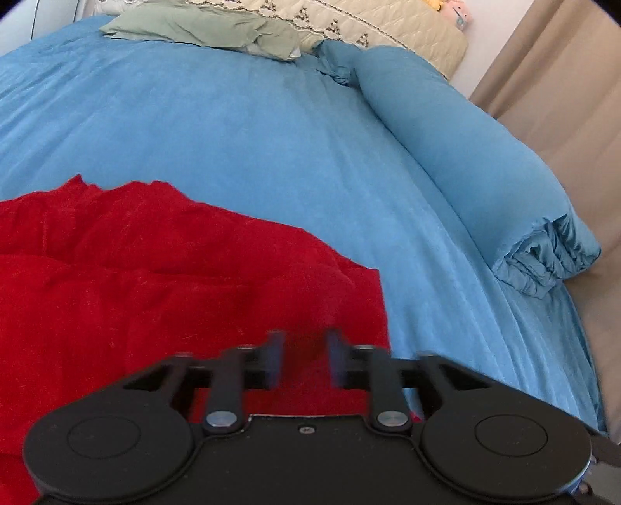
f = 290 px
Q1. Tell me if the spot at pixel (x=433, y=278) is nearer to the camera than 500mm. Return a boolean.
A1. True

Q2. If you measured from the camera, would the crumpled red knit garment located at (x=163, y=280) or the spot at pixel (x=285, y=421) be closer?
A2. The spot at pixel (x=285, y=421)

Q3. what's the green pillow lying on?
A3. It's lying on the blue-covered bed, up by the headboard.

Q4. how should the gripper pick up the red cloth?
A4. Pinch a raised fold or edge of it and lift slowly, so the blue sheet underneath doesn't get grabbed too.

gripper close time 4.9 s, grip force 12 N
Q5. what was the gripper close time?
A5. 4.9 s

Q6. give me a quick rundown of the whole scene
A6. The view looks over a bed with a blue sheet, with red fabric spread in front of the black gripper. A rolled blue quilt runs along the right side next to a beige curtain. A green pillow sits at the far end by a cream quilted headboard.

